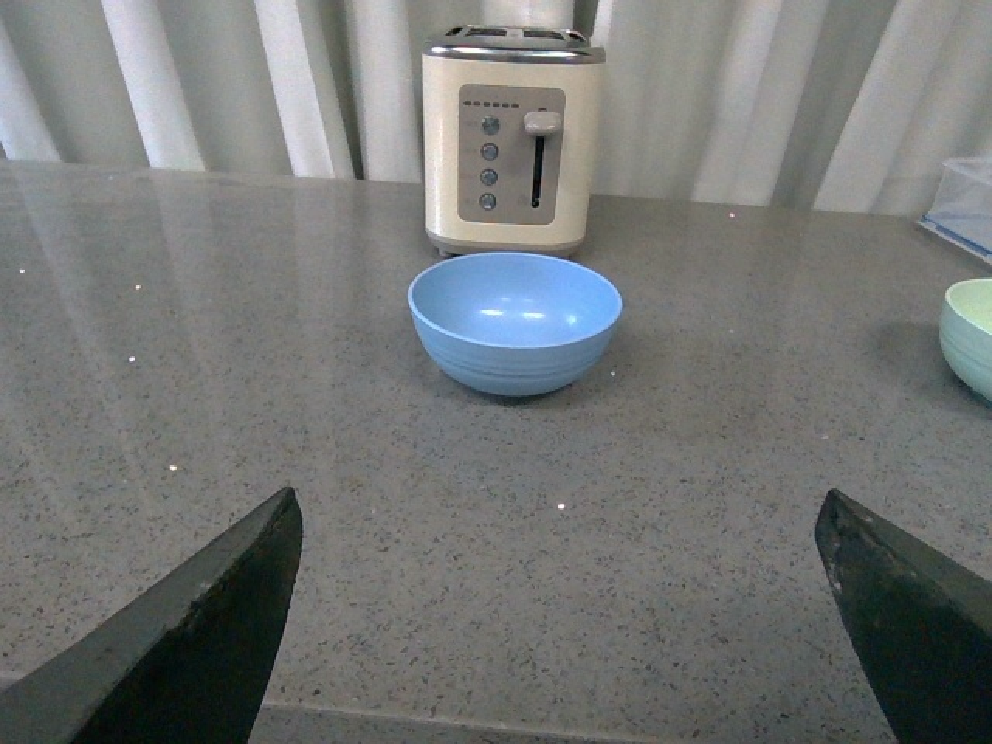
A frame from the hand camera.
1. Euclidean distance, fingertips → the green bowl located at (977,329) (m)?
0.416 metres.
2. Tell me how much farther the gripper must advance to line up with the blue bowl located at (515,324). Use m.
0.336 metres.
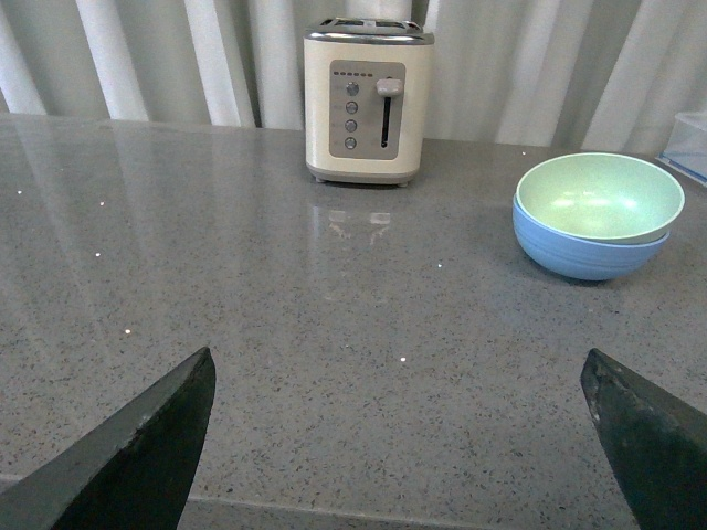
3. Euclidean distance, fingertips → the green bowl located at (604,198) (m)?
0.423 metres.
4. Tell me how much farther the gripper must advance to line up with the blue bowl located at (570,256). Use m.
0.255 metres.
